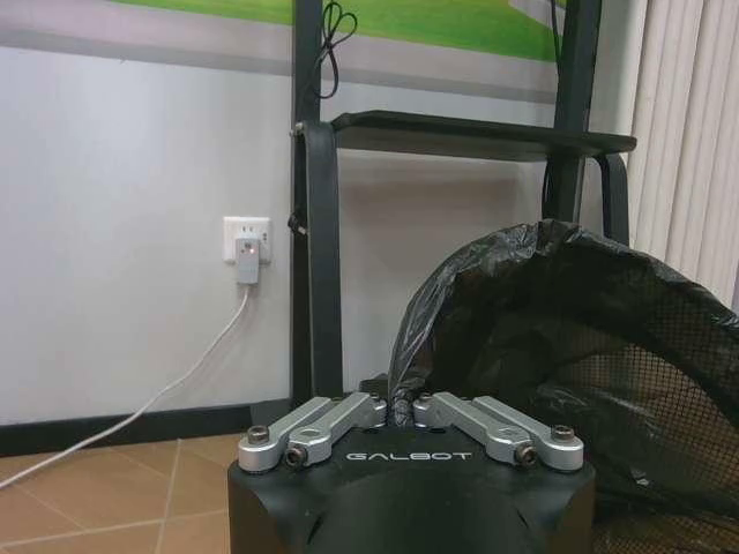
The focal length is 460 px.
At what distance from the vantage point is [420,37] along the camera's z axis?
872 mm

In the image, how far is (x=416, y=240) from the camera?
952 mm

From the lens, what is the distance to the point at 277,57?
2.648 feet

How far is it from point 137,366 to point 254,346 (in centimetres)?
21.4

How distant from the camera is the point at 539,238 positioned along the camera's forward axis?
236 millimetres

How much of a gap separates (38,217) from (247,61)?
441mm

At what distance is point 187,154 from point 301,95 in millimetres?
246

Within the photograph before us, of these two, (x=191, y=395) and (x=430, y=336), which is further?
(x=191, y=395)

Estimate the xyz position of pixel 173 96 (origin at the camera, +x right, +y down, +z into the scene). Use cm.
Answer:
(-33.5, -31.9, 77.4)

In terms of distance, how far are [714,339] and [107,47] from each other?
0.89m

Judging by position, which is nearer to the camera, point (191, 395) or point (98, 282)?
point (98, 282)

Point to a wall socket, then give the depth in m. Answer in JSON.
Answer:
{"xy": [232, 240], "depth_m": 0.839}

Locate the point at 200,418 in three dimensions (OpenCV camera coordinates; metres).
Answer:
(-0.331, 0.266, 0.885)

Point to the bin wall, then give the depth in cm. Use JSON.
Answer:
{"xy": [576, 347], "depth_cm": 27.0}

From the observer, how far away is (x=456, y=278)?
0.21 metres

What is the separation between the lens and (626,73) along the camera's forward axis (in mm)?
862

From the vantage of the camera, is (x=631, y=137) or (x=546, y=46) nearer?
(x=631, y=137)

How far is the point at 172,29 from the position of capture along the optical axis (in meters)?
0.75

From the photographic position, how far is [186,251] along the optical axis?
82.8 cm
